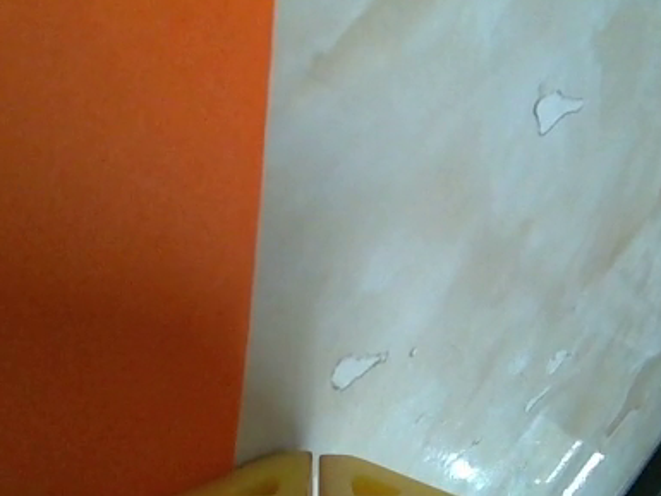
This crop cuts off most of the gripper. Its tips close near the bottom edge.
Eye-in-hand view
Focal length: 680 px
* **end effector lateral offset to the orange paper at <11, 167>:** left by 23 mm
